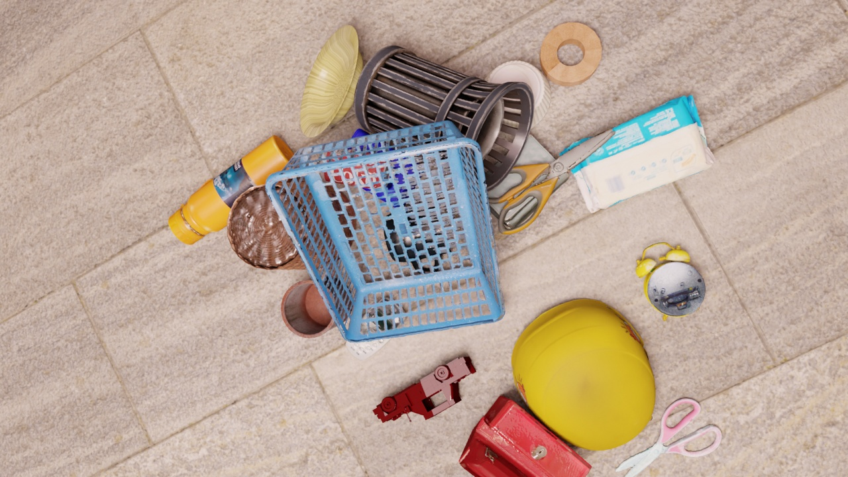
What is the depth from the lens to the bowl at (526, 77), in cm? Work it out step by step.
Opposite edges: (495, 67), (543, 117)
Real size parallel to the image plane ≈ 10.9 cm
Size in pixels = √((543 − 495)² + (117 − 67)²) = 69 px
Focal length ≈ 610 px
Depth = focal length × real size / size in pixels = 610 × 10.9 / 69 = 96.4 cm
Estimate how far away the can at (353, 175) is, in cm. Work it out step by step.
Opposite edges: (322, 172), (382, 172)
Real size parallel to the image plane ≈ 9.1 cm
Size in pixels = 382 − 322 = 60 px
Depth = focal length × real size / size in pixels = 610 × 9.1 / 60 = 92.5 cm
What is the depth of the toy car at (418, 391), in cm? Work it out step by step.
Opposite edges: (381, 421), (474, 366)
Real size parallel to the image plane ≈ 17.3 cm
Size in pixels = √((474 − 381)² + (421 − 366)²) = 108 px
Depth = focal length × real size / size in pixels = 610 × 17.3 / 108 = 97.7 cm
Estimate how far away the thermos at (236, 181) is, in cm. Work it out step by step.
Opposite edges: (280, 138), (179, 240)
Real size parallel to the image plane ≈ 24.3 cm
Size in pixels = √((280 − 179)² + (240 − 138)²) = 144 px
Depth = focal length × real size / size in pixels = 610 × 24.3 / 144 = 102.9 cm
